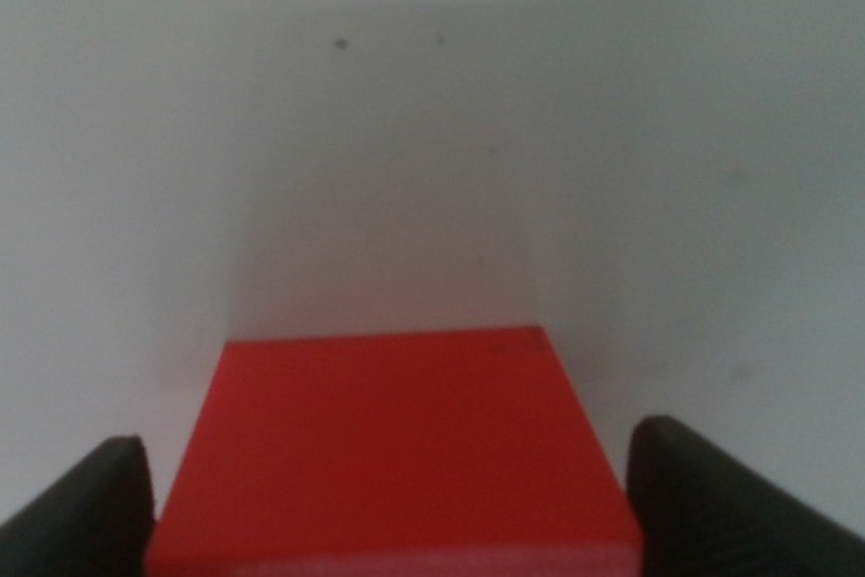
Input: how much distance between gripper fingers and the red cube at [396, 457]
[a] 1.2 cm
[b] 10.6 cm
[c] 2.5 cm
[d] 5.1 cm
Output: a
